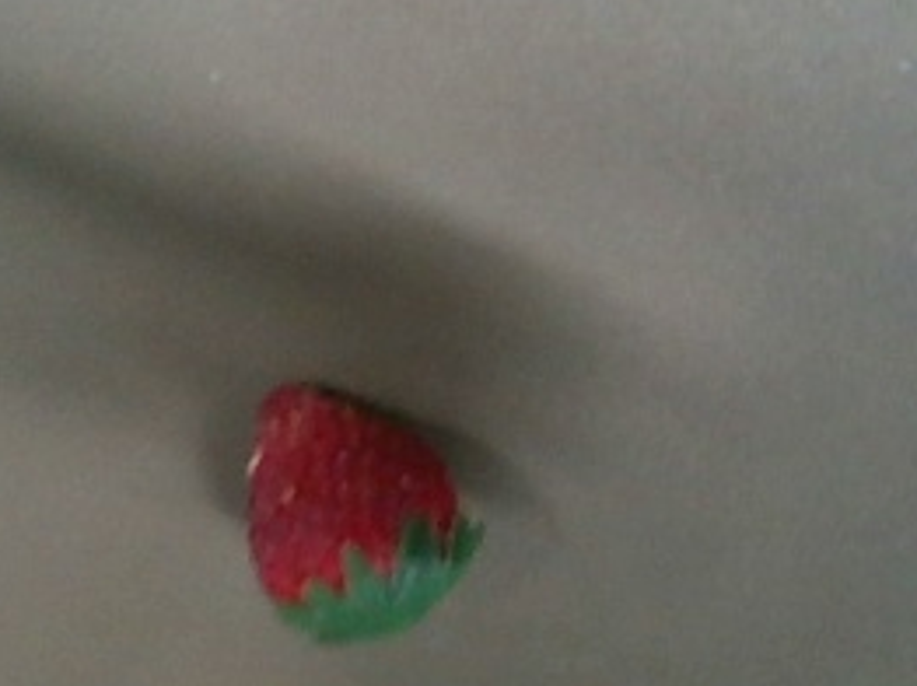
To pick up the small red strawberry at <365, 537>, how wide is it across, in centimeters? A rough figure will do.
About 3 cm
